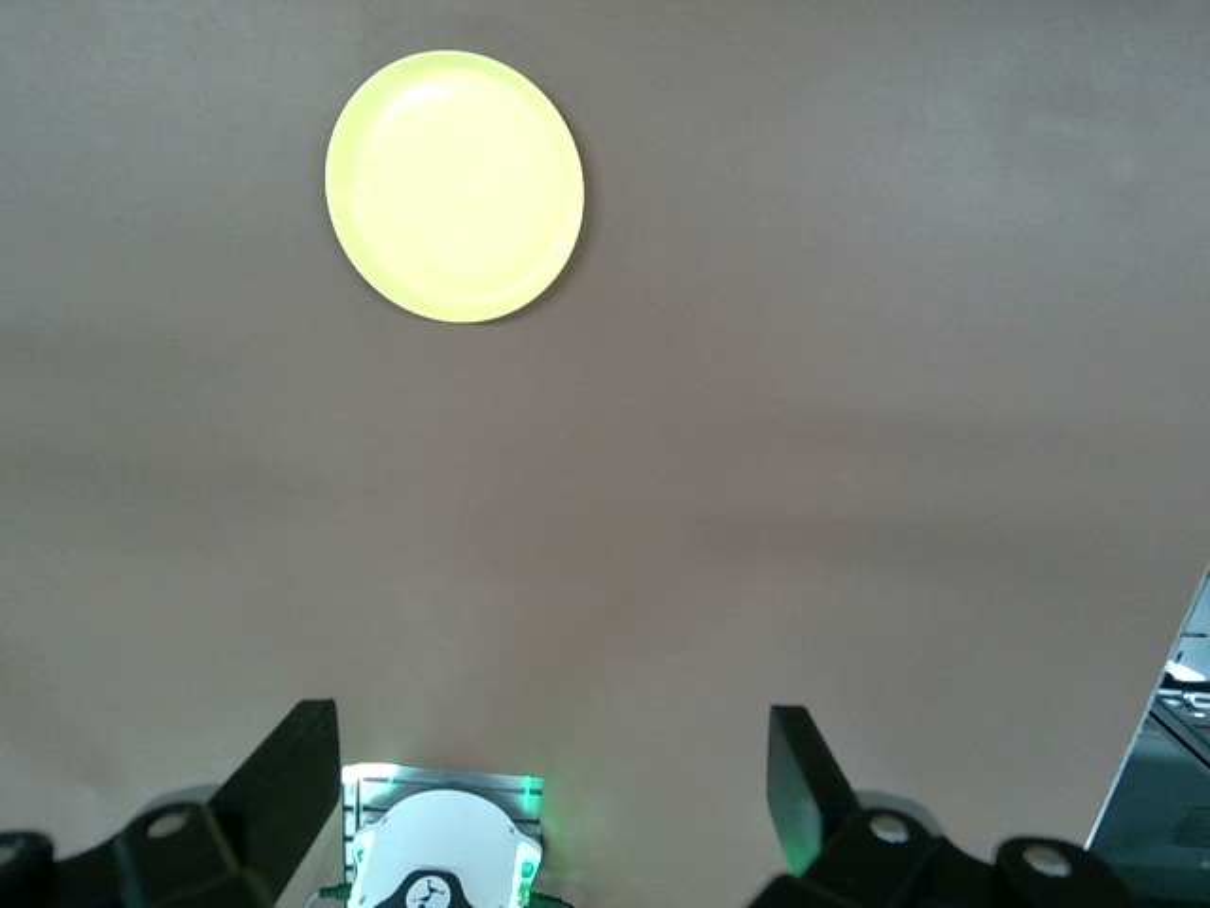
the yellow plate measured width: 19 centimetres.
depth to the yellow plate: 53 centimetres.
